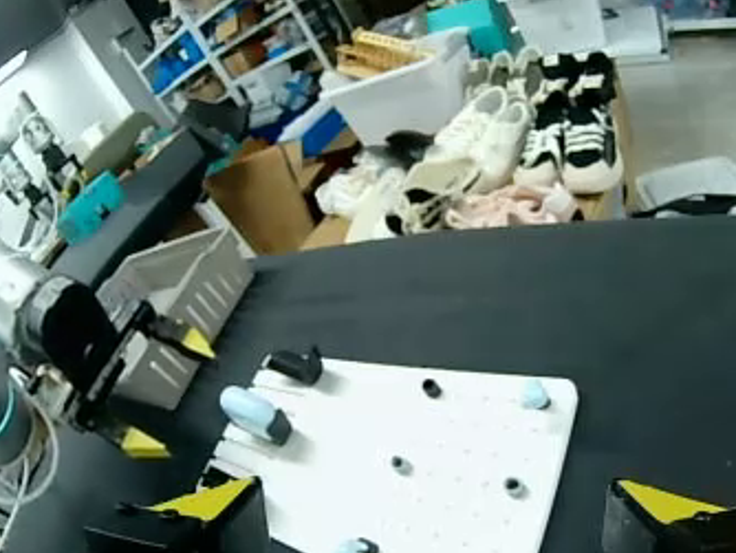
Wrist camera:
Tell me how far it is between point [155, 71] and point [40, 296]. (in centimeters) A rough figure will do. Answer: 510 centimeters
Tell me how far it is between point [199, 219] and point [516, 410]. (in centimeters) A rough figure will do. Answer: 160 centimeters
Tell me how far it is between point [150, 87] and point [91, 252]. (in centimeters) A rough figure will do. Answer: 388 centimeters
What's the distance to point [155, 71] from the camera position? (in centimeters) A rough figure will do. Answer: 437 centimeters
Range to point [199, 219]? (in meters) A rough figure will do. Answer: 1.66 meters
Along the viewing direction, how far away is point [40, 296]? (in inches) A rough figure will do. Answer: 12 inches
